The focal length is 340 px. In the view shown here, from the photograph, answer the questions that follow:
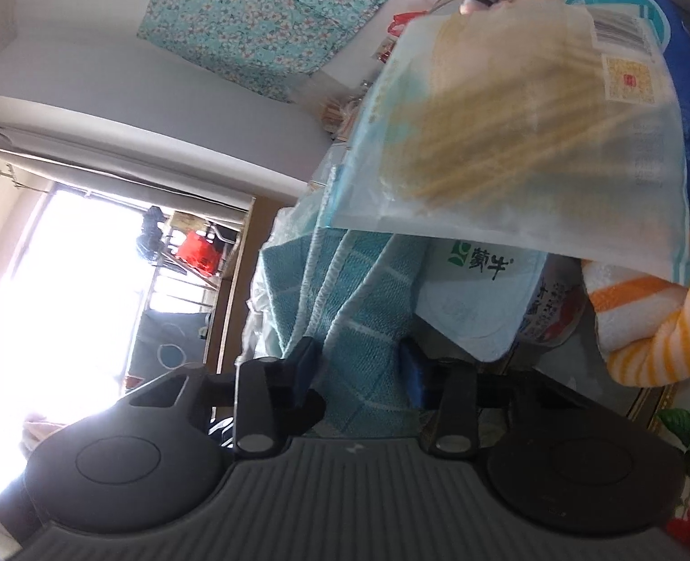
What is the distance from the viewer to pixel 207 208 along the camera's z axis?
165.7 centimetres

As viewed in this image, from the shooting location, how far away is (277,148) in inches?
64.69

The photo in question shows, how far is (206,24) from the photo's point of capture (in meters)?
1.275

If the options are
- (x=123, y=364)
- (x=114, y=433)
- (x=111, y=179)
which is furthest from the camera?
(x=123, y=364)

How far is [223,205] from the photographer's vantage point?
1.682m

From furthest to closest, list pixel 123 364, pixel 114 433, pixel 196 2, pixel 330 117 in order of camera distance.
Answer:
1. pixel 123 364
2. pixel 330 117
3. pixel 196 2
4. pixel 114 433

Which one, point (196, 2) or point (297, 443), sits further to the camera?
point (196, 2)

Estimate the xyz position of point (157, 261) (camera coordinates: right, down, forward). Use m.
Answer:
(-1.430, -0.128, 2.286)

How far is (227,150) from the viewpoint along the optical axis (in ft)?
4.892

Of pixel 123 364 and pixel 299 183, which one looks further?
pixel 123 364

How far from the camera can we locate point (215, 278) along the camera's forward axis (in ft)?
7.458

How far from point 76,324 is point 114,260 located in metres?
0.631

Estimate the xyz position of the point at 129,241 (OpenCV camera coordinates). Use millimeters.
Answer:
(-1809, -308, 2405)

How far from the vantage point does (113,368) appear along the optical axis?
2.107m

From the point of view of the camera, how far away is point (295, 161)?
1669mm

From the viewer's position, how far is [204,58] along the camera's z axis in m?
1.474

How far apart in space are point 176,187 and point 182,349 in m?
1.309

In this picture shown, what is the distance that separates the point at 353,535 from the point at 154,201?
6.134ft

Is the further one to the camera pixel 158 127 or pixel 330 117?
pixel 330 117

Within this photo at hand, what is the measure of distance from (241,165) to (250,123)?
0.277 meters

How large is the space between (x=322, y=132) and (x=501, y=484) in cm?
201.6

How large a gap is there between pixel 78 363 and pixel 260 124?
2.232 metres

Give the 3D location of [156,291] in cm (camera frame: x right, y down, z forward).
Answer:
(-150.2, 10.5, 239.1)
